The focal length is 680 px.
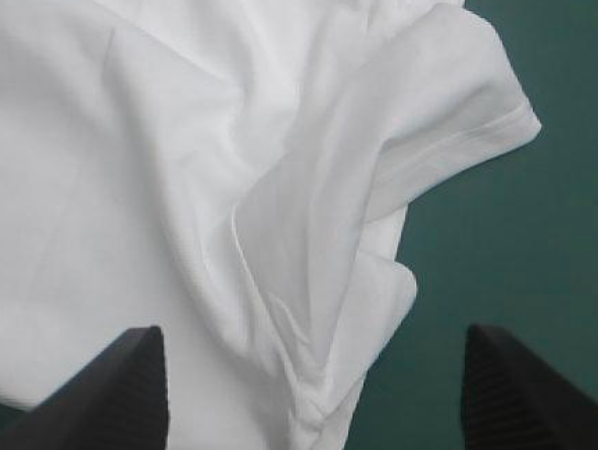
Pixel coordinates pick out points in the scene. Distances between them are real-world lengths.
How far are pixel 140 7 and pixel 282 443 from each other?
21.1 cm

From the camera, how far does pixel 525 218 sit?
0.318m

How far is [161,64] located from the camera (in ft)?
1.016

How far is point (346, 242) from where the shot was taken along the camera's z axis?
0.272 m

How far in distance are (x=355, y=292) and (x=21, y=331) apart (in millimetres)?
155

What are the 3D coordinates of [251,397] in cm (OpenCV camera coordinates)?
(-2.1, 7.7, 31.2)

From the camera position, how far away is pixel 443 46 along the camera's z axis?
0.958 feet

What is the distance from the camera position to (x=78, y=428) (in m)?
0.086

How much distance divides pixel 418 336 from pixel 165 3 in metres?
0.197

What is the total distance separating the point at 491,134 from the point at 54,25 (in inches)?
8.19

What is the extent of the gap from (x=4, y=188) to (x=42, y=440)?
0.263 metres

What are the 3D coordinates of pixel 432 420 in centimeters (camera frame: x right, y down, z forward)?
(6.0, 8.7, 31.3)

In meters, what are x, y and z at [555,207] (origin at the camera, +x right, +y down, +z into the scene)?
(0.119, -0.008, 0.318)

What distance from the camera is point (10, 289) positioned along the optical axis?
12.53 inches

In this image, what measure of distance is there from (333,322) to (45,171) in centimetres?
15.4

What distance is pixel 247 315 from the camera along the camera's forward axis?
12.15 inches

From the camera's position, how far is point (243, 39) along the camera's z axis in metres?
0.322

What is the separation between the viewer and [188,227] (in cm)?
30.7
